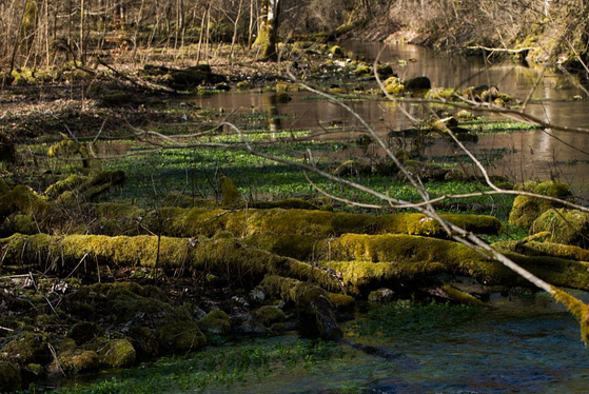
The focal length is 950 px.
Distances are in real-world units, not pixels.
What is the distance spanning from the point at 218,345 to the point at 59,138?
9.82 metres

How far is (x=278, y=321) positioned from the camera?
7.41 meters

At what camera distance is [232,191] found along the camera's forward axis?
9383mm

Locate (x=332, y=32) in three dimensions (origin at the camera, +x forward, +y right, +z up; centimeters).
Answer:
(4160, 164, 716)

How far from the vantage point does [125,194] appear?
11222 mm

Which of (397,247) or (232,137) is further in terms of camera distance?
(232,137)

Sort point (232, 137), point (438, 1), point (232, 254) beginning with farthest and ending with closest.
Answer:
1. point (438, 1)
2. point (232, 137)
3. point (232, 254)

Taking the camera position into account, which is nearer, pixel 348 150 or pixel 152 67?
pixel 348 150

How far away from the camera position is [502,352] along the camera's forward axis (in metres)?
6.63

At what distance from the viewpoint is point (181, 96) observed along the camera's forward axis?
23.0 metres

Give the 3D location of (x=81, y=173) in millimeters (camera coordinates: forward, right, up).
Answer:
(11911, -2680, 298)

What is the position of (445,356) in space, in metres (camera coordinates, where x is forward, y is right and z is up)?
(6.58, 1.03, -1.10)

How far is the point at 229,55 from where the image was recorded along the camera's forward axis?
30865 mm

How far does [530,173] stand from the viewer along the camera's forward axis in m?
12.5

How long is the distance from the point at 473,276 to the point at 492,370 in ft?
5.78

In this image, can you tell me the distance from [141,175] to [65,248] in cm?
468

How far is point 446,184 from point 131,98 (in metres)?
11.3

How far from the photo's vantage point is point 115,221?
880 centimetres

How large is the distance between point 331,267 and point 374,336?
113 centimetres

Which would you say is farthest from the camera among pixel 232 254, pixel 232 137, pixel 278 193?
pixel 232 137

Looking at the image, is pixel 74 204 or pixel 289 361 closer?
pixel 289 361

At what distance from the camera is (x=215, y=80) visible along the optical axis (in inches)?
1031

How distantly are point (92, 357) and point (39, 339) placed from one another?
440 millimetres
